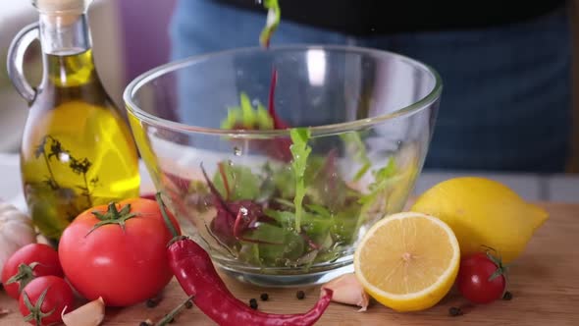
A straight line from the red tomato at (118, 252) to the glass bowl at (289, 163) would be 12.1 centimetres long.
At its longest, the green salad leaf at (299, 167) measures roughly 6.3 centimetres.
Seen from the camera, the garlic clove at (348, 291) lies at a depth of 75.0 centimetres.
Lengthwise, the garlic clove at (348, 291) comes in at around 2.8 centimetres.
